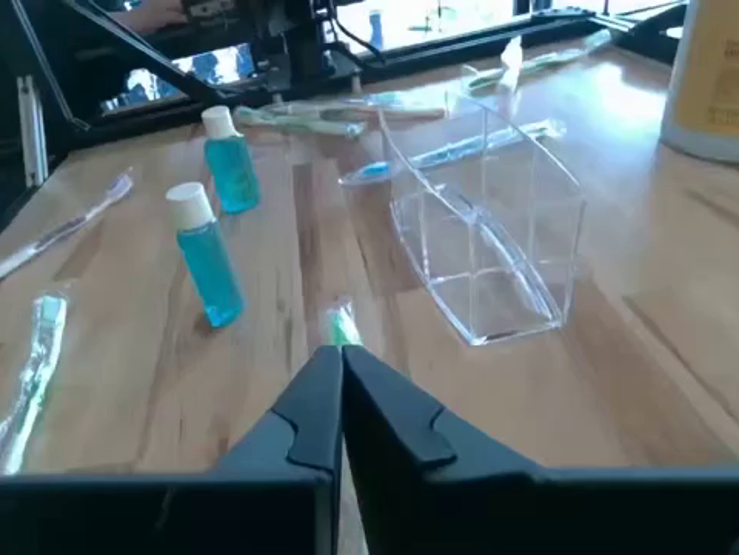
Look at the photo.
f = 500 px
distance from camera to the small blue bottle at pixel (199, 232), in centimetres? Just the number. 28.2
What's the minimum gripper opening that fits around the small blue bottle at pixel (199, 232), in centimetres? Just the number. 2.4
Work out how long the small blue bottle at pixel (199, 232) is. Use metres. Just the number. 0.090
